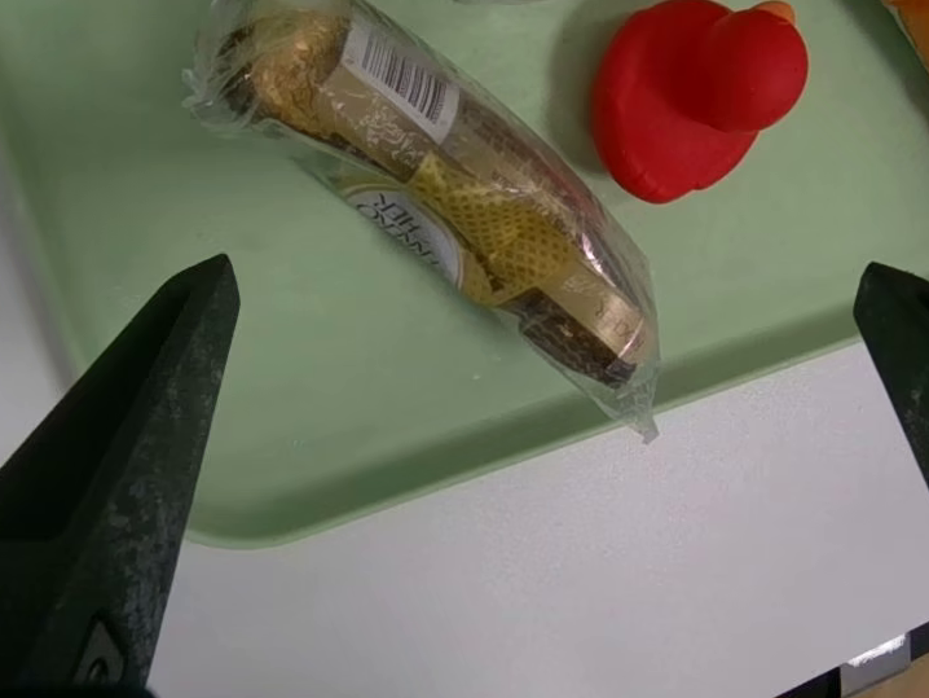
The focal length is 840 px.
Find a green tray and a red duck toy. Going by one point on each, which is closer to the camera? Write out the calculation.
Green tray: at (391, 394), depth: about 21.3 cm
Red duck toy: at (701, 77), depth: about 18.5 cm
Comparison: 18.5 < 21.3
Closer: red duck toy
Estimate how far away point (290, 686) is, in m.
0.228
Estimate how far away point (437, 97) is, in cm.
15.9
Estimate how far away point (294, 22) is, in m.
0.150
